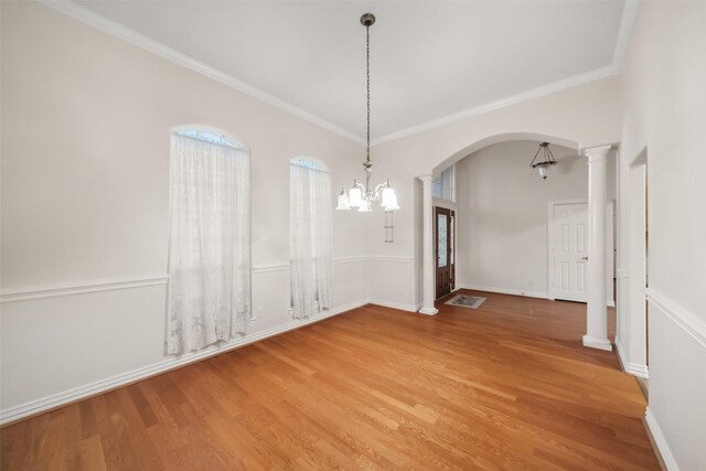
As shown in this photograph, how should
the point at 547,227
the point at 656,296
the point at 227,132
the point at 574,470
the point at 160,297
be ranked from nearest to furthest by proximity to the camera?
the point at 574,470
the point at 656,296
the point at 160,297
the point at 227,132
the point at 547,227

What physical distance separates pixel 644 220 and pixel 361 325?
3448 millimetres

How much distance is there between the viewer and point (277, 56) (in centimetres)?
279

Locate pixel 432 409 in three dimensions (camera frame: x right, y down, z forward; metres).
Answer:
(0.64, 1.39, 2.02)

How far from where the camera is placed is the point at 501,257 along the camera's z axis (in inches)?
240

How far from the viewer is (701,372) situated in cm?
119

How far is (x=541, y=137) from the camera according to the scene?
349cm

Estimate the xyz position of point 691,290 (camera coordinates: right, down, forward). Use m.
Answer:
(1.71, 0.28, 1.28)

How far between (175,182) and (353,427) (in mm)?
2890

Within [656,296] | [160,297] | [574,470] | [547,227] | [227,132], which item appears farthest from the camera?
[547,227]

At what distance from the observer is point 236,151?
3.26 meters

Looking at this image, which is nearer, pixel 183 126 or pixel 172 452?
pixel 172 452

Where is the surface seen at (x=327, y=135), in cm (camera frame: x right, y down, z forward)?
(-46, -177, 446)

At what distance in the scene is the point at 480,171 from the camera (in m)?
6.39

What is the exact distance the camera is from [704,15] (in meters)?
1.12

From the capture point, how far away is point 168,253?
2689mm

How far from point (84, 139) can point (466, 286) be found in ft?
23.7

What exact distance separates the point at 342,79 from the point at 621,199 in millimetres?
3525

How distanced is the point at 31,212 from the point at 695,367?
4384 millimetres

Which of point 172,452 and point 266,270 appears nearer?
point 172,452

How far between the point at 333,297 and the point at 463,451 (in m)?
3.09

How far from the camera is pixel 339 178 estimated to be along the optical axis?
4.68 m

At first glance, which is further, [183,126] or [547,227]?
[547,227]
